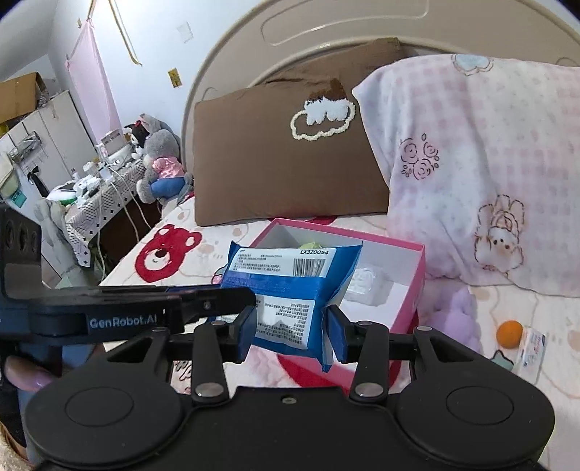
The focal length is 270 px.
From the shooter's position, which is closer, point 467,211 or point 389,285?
point 467,211

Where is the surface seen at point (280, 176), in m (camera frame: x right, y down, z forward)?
(-0.019, -0.163, 0.575)

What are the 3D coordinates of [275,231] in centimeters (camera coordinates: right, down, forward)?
(-2.5, -3.6, 50.3)

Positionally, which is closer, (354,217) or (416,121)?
(416,121)

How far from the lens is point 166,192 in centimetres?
109.2

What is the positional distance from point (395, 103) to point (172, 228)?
0.718m

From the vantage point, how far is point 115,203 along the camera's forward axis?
1079 mm

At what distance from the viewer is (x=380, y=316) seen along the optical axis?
15.76 inches

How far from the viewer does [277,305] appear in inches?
5.96

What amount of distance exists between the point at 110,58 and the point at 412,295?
1743mm

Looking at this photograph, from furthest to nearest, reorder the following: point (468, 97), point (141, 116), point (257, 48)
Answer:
point (141, 116)
point (257, 48)
point (468, 97)

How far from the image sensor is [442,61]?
0.950ft

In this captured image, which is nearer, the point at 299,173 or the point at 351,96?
the point at 351,96

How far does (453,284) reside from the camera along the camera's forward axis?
38.4 cm

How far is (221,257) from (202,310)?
501 mm

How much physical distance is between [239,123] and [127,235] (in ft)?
2.934

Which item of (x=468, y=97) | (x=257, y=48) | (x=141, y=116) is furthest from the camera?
(x=141, y=116)

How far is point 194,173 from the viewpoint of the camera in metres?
0.724

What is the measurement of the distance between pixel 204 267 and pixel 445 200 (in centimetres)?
53.0

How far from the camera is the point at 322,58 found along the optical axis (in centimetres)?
44.5

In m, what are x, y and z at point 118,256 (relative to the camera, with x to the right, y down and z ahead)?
(-0.826, 0.027, 1.132)

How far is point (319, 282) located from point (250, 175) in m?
0.520

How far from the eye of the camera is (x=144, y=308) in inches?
4.64
